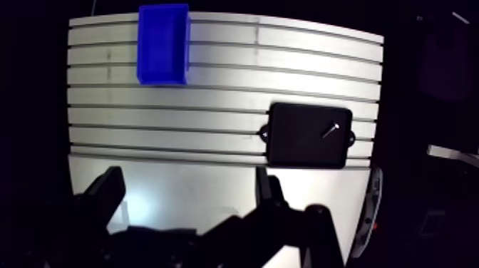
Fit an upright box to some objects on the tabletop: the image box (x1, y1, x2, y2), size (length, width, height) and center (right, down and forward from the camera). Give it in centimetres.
blue plastic bin: [137, 4, 190, 85], [17.8, 11.2, 7.5], [-15.9, -19.5, 54.8] cm

